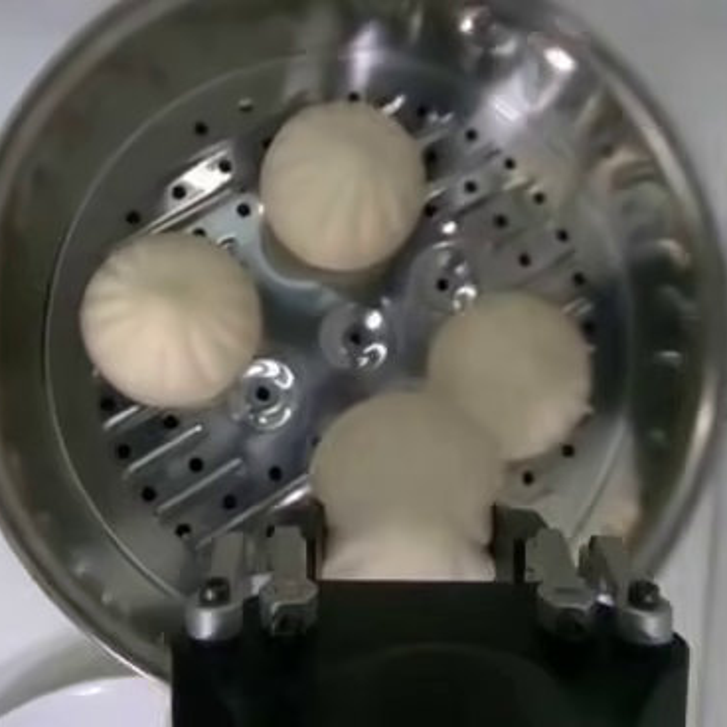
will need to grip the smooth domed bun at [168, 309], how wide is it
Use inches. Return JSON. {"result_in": 2.8}
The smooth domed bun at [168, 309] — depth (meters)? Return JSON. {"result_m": 0.260}
